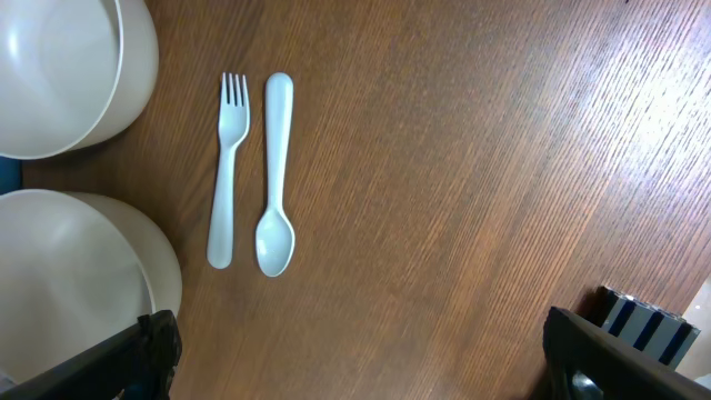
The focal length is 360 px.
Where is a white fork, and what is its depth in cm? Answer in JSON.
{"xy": [228, 167], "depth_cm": 29.3}
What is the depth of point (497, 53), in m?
0.260
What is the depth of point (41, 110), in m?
0.304
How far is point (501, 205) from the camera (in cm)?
27.6
